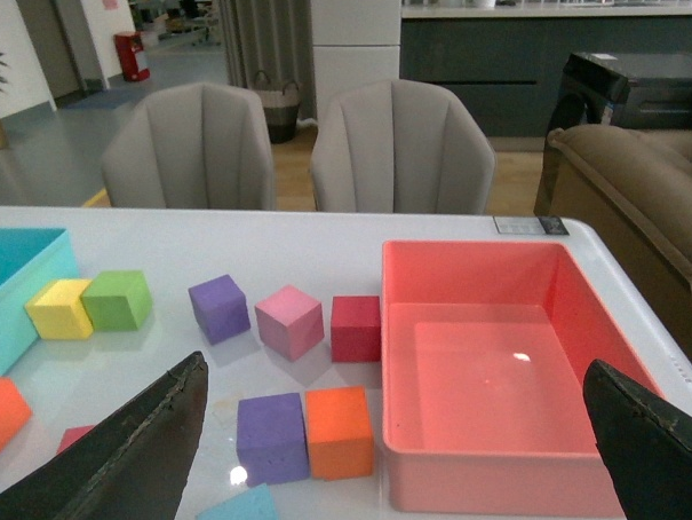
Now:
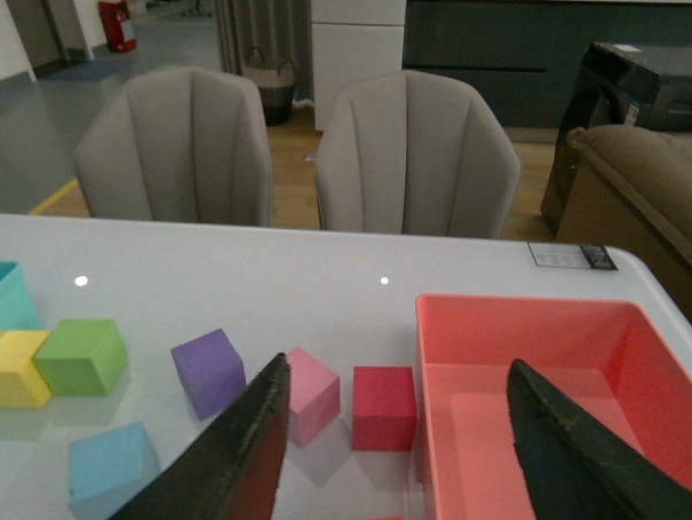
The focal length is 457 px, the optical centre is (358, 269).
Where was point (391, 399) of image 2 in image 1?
[361, 316]
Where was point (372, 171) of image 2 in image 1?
[362, 167]
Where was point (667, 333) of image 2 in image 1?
[605, 281]
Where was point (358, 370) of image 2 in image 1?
[337, 298]
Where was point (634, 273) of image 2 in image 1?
[584, 237]
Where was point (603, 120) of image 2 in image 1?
[583, 123]
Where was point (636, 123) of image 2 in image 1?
[611, 122]
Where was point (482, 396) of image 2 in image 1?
[439, 325]
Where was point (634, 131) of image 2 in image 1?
[606, 128]
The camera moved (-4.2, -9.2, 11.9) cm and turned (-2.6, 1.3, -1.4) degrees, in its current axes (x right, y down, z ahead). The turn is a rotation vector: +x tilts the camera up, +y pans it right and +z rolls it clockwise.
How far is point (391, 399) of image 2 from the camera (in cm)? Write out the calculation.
In image 1: (361, 316)
Lens distortion: small
With the camera's turn undone = (361, 316) rotated by (2.6, -1.3, 1.4) degrees = (350, 295)
Parallax in y = 295 - 399 = -104 px
Pixels from centre = 295 - 269 = 26 px
Depth = (focal length * move down - pixels from centre * move ahead) / parallax = (457 * (-9.2) - 26 * 11.9) / (-104) = (-4204.4 - 309.4) / (-104) = -4513.8 / (-104) = 43.4 cm
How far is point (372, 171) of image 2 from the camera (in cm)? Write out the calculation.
In image 1: (362, 167)
Lens distortion: small
With the camera's turn undone = (362, 167) rotated by (2.6, -1.3, 1.4) degrees = (354, 145)
Parallax in y = 145 - 171 = -26 px
Pixels from centre = 145 - 269 = -124 px
Depth = (focal length * move down - pixels from centre * move ahead) / parallax = (457 * (-9.2) - (-124) * 11.9) / (-26) = (-4204.4 - (-1475.6)) / (-26) = -2728.8 / (-26) = 105.0 cm
